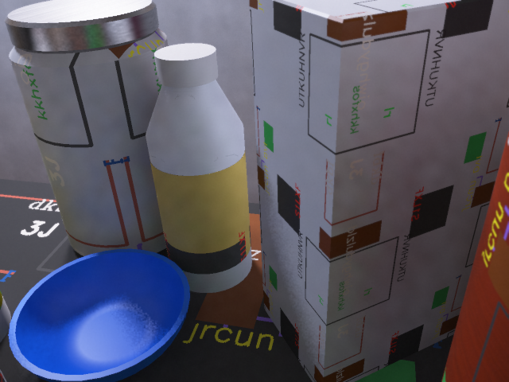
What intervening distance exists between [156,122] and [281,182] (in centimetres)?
7.9

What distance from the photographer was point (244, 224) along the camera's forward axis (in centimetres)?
26.8

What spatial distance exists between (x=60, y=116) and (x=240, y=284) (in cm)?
13.9

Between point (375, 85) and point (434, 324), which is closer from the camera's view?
point (375, 85)

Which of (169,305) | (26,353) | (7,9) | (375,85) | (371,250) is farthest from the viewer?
(7,9)

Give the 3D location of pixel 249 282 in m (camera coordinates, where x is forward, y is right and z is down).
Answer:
(0.283, -0.003, 0.056)

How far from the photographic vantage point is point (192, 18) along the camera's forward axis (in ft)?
1.602

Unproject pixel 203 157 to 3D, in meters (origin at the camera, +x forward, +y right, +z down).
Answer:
(0.229, -0.025, -0.017)

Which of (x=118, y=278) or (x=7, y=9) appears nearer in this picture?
(x=118, y=278)

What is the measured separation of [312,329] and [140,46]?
16.6 centimetres

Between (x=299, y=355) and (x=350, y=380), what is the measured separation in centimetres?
2.7

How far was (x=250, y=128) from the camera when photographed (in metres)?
0.541

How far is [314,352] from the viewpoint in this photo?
0.687 ft

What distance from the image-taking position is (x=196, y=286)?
275 mm

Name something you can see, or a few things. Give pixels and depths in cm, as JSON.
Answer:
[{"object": "bowl", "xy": [100, 317], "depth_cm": 25.9}, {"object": "bottle", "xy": [200, 170], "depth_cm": 23.3}]

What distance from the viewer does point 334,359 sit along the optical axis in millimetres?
204

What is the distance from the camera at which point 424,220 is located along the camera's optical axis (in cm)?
18.4

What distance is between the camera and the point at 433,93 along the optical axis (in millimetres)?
153
